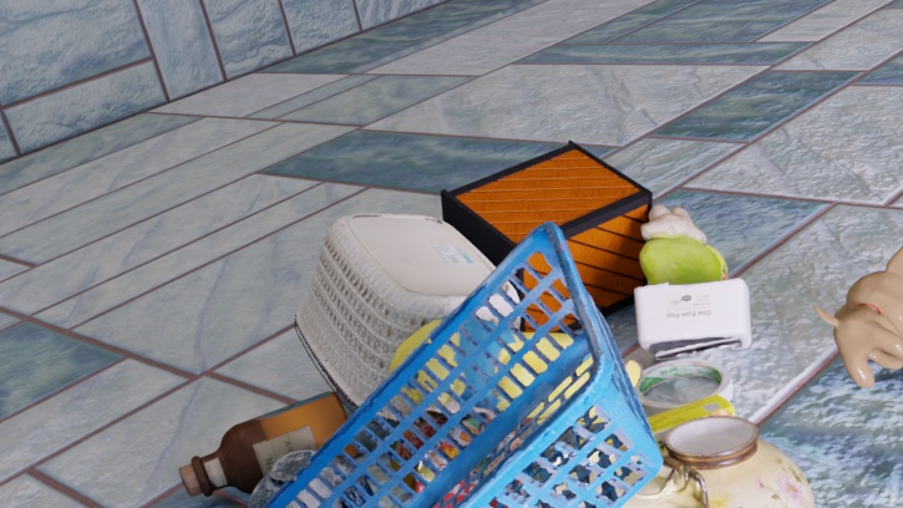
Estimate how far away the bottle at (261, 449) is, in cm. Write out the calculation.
Edge pixels: (187, 493), (337, 395)
True span: about 16.5 cm
Apparent span = sqrt((337 - 187)^2 + (493 - 395)^2) = 179 px
Focal length: about 1140 px
Depth = focal length * true span / apparent span = 1140 * 16.5 / 179 = 105.1 cm
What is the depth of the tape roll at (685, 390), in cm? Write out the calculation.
Edge pixels: (638, 395), (730, 376)
True span: about 8.8 cm
Apparent span = sqrt((730 - 638)^2 + (395 - 376)^2) = 94 px
Depth = focal length * true span / apparent span = 1140 * 8.8 / 94 = 106.7 cm
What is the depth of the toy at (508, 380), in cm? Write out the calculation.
Edge pixels: (393, 355), (639, 383)
True span: about 20.9 cm
Apparent span = sqrt((639 - 393)^2 + (383 - 355)^2) = 248 px
Depth = focal length * true span / apparent span = 1140 * 20.9 / 248 = 96.1 cm
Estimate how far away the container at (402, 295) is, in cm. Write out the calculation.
Edge pixels: (455, 228), (316, 366)
True span: about 19.0 cm
Apparent span = sqrt((455 - 316)^2 + (366 - 228)^2) = 196 px
Depth = focal length * true span / apparent span = 1140 * 19.0 / 196 = 110.5 cm
